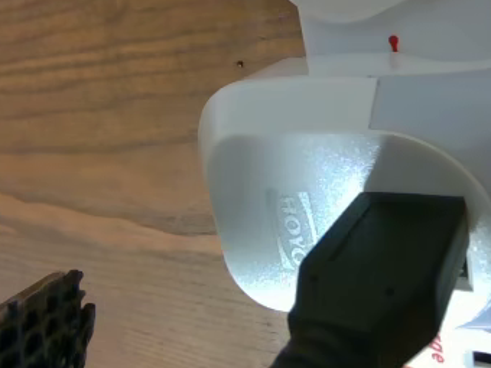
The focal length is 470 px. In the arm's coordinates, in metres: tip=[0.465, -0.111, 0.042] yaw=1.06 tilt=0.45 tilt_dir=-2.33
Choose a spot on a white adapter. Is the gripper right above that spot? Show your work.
White adapter: at (389, 186)
Spot straight below the gripper: (296, 298)
Error right in the image ≈ 0.019 m
Error up in the image ≈ 0.033 m
Image right, in the arm's axes = (cos(yaw), sin(yaw)) = (cos(1.06), sin(1.06)) = (0.489, 0.872)
Image up, in the arm's axes = (-sin(yaw), cos(yaw)) = (-0.872, 0.489)
Move = error right × image right + error up × image up = 0.019 × (0.489, 0.872) + 0.033 × (-0.872, 0.489) = (-0.019, 0.033) m
Goal = tip + move = (0.465, -0.111) + (-0.019, 0.033) = (0.446, -0.078) m
Distance to move = √((-0.019)² + 0.033²) = 0.038 m
Lined up (within 0.02 m)? 0.038 ≥ 0.02, so no
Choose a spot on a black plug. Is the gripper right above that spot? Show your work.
Black plug: at (381, 266)
Spot straight below the gripper: (296, 298)
Error right in the image ≈ 0.024 m
Error up in the image ≈ 0.032 m
Image right, in the arm's axes = (cos(yaw), sin(yaw)) = (cos(1.06), sin(1.06)) = (0.489, 0.872)
Image up, in the arm's axes = (-sin(yaw), cos(yaw)) = (-0.872, 0.489)
Move = error right × image right + error up × image up = 0.024 × (0.489, 0.872) + 0.032 × (-0.872, 0.489) = (-0.016, 0.037) m
Goal = tip + move = (0.465, -0.111) + (-0.016, 0.037) = (0.449, -0.074) m
Distance to move = √((-0.016)² + 0.037²) = 0.040 m
Lined up (within 0.02 m)? 0.040 ≥ 0.02, so no
